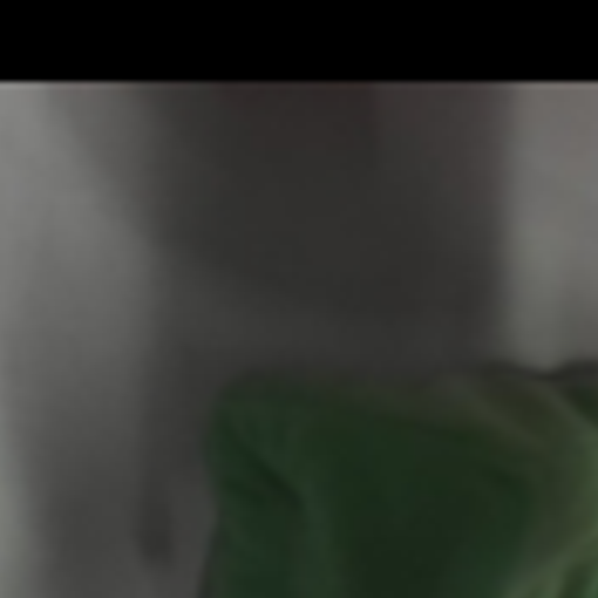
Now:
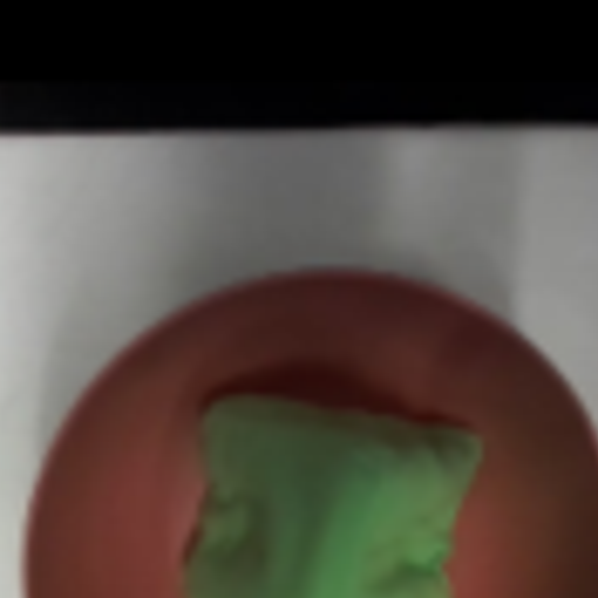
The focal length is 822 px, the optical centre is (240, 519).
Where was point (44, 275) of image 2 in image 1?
out of view
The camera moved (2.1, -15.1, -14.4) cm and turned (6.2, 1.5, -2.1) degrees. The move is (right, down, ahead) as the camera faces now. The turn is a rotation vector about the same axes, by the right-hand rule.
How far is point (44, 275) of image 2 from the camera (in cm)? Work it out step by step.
In image 1: out of view, so can't triangulate
Depth ≈ 27.8 cm
